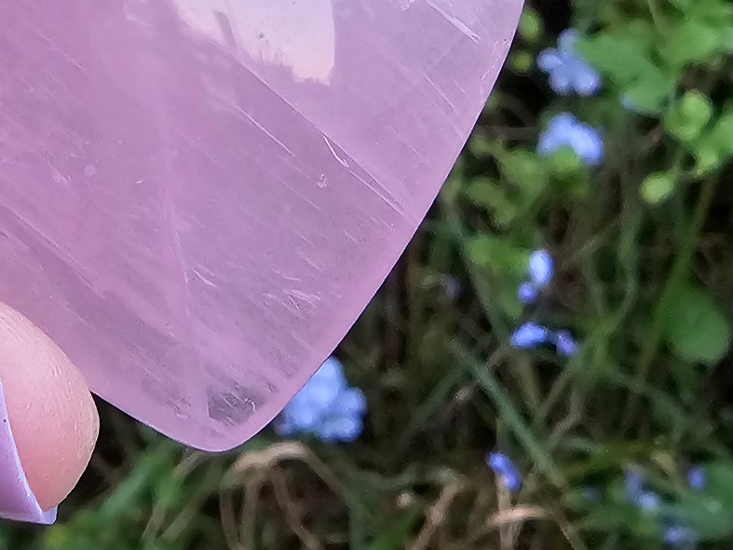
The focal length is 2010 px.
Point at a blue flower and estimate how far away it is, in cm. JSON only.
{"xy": [324, 406], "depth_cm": 37.7}
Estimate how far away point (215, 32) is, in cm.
30.1
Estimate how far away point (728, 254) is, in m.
0.39
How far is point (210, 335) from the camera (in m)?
0.31
